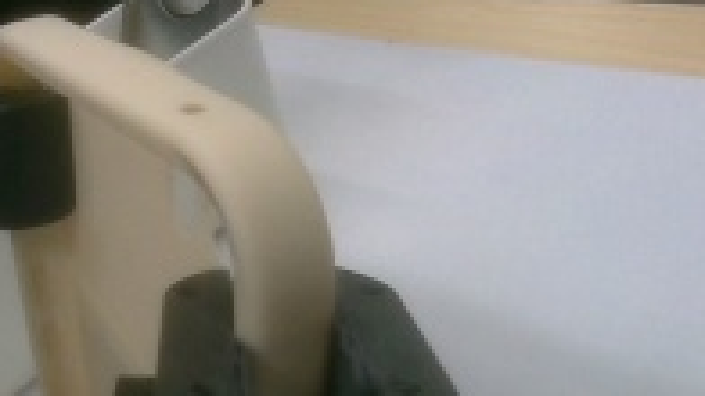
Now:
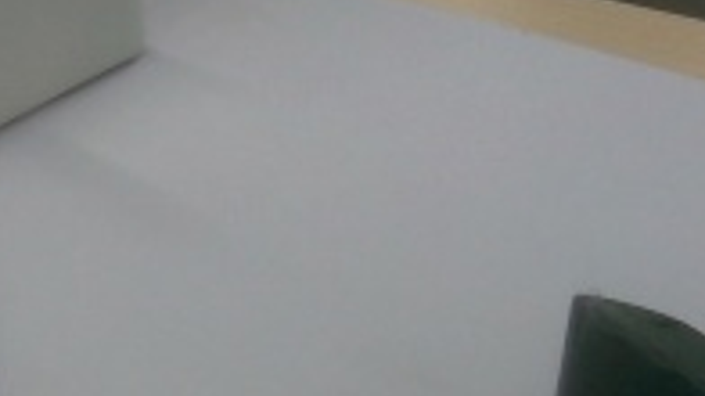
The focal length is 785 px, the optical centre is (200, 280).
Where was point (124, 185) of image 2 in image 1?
hidden
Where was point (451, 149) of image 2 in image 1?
[695, 260]
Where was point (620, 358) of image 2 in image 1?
on the gripper
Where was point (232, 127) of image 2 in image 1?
[412, 258]
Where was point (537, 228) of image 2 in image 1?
out of view
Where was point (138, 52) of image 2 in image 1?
hidden
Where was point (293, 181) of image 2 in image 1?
[502, 325]
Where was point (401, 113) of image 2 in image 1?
[616, 216]
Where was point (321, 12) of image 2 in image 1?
[484, 94]
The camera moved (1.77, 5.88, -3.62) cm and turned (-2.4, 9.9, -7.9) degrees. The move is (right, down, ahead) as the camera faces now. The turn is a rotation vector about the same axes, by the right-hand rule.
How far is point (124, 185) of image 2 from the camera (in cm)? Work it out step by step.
In image 1: hidden, so can't triangulate
Depth ≈ 35.8 cm
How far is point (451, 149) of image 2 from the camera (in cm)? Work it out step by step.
In image 1: (695, 260)
Lens distortion: small
With the camera's turn undone = (695, 260) rotated by (2.4, -9.9, 7.9) degrees = (523, 284)
Shift in y = 284 - 149 = 135 px
Pixels from centre = 284 - 280 = 4 px
Depth = (focal length · move down - pixels from centre · move ahead) / shift = (785 · 5.88 - 4 · (-3.62)) / 135 = (4615.8 - (-14.48)) / 135 = 4630.28 / 135 = 34.3 cm
